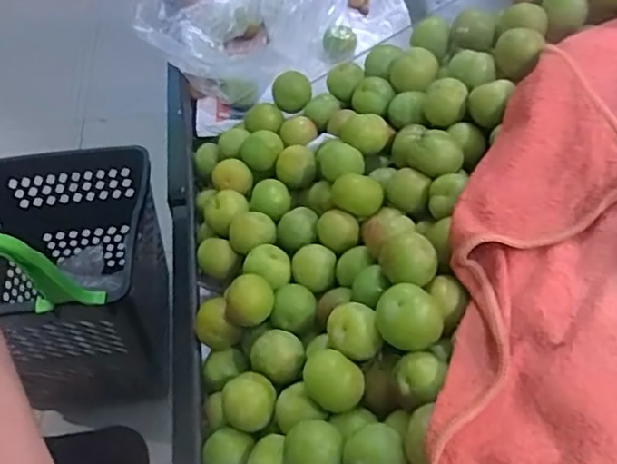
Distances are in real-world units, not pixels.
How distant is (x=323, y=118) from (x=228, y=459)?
31.6 cm

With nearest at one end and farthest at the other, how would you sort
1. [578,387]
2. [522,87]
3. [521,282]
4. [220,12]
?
[578,387] < [521,282] < [522,87] < [220,12]

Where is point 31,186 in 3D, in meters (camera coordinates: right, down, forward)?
(-0.604, -0.099, 1.238)

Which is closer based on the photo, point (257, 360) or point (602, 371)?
point (602, 371)

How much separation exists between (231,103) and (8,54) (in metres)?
2.130

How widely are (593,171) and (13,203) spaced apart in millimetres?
1198

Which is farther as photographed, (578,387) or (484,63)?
(484,63)

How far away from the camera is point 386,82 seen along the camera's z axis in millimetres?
545

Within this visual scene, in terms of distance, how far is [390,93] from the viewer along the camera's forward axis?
54.4cm

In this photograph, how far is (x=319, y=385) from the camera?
396 mm

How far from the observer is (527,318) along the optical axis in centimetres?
36.7

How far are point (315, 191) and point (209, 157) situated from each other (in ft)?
0.426

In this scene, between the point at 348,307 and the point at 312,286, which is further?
the point at 312,286

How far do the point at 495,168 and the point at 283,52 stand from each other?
26.4 cm

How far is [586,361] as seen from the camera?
0.339 meters

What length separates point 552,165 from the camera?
41.9cm

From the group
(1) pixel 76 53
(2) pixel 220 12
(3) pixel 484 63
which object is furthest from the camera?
(1) pixel 76 53

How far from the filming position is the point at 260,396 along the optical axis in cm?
41.0

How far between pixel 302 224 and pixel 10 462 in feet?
0.930

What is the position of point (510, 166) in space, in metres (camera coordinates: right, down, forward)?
(0.142, -0.046, 0.425)

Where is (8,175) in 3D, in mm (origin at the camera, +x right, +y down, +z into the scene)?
(-634, -119, 1198)

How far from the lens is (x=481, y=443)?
0.332 metres

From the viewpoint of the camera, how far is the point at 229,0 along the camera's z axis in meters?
0.694
